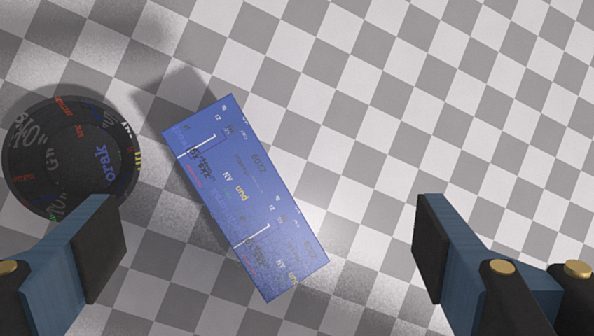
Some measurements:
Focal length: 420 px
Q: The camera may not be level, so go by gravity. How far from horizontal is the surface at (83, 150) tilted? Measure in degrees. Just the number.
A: 0
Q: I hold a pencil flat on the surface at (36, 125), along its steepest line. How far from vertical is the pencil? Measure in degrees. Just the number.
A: 27
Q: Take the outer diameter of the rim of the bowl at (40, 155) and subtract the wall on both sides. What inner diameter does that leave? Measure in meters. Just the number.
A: 0.092
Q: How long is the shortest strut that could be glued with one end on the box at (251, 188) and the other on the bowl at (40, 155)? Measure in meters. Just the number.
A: 0.022
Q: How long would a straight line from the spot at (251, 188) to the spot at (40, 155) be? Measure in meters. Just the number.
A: 0.188
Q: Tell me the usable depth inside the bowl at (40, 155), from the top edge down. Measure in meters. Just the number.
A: 0.032
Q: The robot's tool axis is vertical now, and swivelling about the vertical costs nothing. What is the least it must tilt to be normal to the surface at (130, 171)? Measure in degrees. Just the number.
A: 65
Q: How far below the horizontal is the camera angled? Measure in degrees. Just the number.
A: 77
